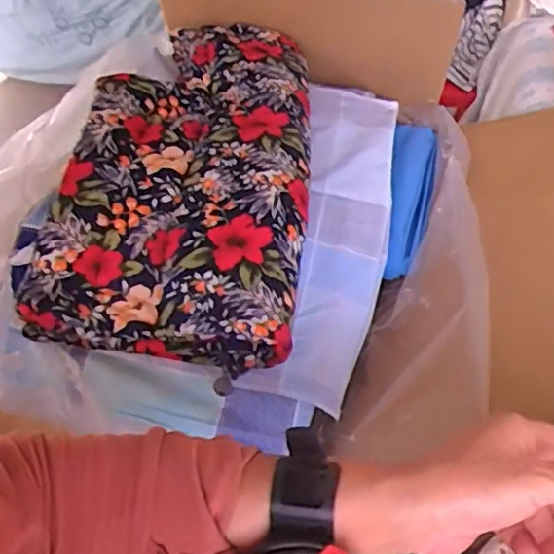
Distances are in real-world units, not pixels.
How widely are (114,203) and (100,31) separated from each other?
909 mm

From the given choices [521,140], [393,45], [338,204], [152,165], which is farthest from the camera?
[393,45]

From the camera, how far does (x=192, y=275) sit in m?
0.540

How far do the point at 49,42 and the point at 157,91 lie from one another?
85.9 centimetres

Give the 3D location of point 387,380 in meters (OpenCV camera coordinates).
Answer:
(0.104, 0.096, 0.608)

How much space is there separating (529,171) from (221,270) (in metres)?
0.371

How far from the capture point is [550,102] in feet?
2.637

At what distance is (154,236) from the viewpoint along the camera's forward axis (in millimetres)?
560

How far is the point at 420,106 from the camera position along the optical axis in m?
0.914

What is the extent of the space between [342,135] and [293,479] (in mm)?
486

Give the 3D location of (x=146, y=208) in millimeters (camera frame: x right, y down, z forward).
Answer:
(-115, -60, 573)

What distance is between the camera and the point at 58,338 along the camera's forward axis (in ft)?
1.873

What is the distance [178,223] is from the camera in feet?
1.862

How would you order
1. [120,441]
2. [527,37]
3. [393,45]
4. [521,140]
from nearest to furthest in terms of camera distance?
1. [120,441]
2. [521,140]
3. [393,45]
4. [527,37]

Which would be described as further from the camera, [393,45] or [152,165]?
[393,45]

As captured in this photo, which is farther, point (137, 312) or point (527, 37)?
point (527, 37)

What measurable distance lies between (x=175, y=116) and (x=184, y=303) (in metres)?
0.223

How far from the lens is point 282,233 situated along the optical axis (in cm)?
56.6

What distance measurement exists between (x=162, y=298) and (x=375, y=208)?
0.844 feet

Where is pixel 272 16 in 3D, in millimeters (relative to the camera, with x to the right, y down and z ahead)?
(-6, -320, 790)

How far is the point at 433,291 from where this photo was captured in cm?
65.3

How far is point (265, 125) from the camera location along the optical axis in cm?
64.0
